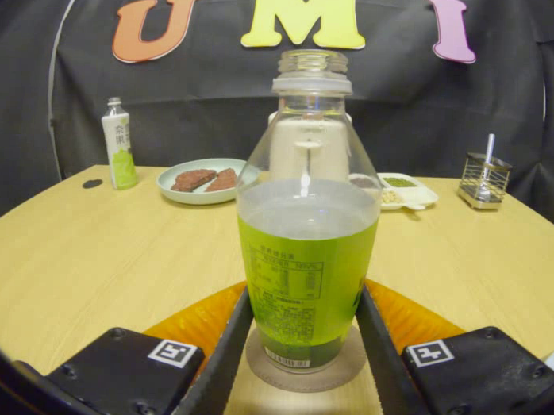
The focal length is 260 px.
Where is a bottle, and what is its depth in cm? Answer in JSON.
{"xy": [309, 203], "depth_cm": 9.1}
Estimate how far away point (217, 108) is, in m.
0.613
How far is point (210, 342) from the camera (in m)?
0.079
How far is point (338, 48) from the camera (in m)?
0.591
